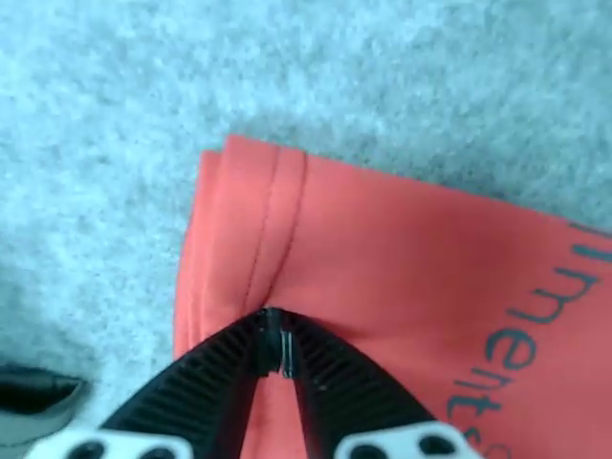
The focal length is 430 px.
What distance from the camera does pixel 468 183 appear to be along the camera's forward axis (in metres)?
0.10

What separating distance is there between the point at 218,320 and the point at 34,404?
0.182 feet

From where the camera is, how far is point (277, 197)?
0.10m

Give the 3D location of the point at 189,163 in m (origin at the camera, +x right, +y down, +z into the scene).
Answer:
(-0.024, -0.014, 0.097)

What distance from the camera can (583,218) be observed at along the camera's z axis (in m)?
0.10

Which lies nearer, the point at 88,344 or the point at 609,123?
the point at 609,123

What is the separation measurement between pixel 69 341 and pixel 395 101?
0.352 ft

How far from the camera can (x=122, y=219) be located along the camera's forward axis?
0.10 m

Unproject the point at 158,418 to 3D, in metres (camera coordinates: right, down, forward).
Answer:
(-0.026, 0.036, 0.083)

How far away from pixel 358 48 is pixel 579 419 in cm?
11.6

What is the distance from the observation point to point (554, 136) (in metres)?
0.09

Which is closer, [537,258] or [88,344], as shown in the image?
[537,258]

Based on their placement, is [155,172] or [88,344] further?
[88,344]

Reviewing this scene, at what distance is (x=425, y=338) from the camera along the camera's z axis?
0.363 feet

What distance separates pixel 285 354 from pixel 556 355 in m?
0.07

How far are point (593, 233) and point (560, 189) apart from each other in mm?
12

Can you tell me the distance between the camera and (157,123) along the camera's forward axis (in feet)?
0.30

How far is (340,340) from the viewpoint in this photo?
0.342ft

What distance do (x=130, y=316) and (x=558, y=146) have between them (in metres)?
0.11

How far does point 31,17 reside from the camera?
84 mm

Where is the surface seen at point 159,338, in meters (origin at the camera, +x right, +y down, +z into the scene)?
(-0.038, 0.031, 0.121)
